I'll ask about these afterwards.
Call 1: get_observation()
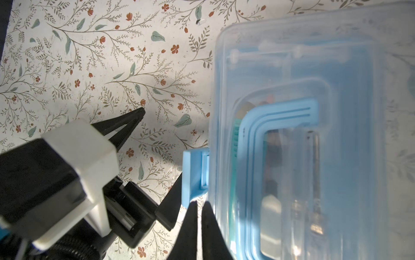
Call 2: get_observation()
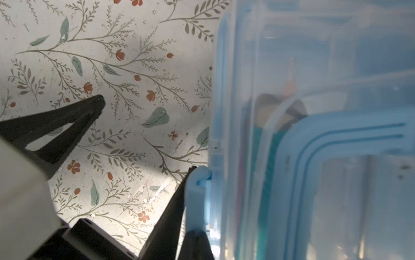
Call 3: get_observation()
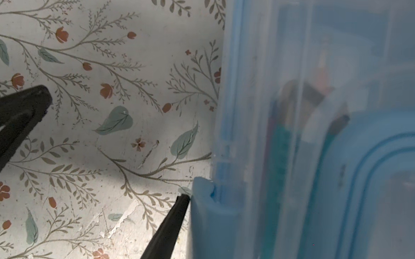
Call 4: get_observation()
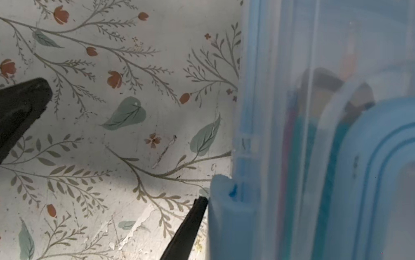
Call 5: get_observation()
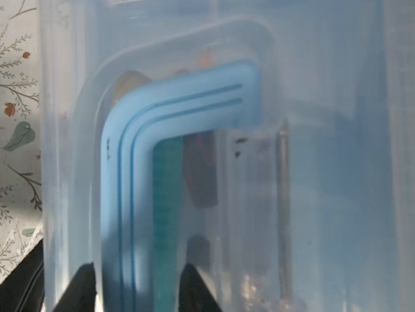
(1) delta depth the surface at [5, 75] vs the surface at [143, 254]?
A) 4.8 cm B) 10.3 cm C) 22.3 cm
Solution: B)
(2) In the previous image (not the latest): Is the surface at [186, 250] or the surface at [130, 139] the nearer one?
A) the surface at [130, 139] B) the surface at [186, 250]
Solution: B)
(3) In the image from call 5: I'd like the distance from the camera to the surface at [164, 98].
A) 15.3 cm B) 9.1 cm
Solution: B)
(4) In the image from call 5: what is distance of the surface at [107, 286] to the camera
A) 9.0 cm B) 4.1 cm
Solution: A)
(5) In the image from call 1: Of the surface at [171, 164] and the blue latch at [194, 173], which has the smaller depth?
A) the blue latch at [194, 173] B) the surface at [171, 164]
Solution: A)
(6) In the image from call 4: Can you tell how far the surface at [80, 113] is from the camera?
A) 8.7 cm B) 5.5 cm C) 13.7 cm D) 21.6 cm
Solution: D)
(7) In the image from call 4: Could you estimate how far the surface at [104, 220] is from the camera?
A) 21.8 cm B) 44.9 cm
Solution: A)
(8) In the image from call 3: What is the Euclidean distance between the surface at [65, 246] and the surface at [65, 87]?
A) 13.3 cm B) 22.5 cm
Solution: A)
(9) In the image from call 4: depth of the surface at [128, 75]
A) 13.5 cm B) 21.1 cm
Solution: B)
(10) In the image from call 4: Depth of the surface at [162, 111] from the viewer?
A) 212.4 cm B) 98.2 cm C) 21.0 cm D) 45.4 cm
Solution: C)
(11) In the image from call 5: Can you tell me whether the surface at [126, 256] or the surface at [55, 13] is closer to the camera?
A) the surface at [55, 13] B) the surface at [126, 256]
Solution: B)
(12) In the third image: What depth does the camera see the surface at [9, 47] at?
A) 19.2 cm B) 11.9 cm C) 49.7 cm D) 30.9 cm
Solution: A)
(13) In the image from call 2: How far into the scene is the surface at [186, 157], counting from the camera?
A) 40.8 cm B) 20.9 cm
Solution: B)
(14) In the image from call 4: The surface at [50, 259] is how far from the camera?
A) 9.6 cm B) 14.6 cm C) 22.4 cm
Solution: C)
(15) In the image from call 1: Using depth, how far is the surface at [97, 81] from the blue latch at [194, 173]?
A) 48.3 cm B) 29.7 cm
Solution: B)
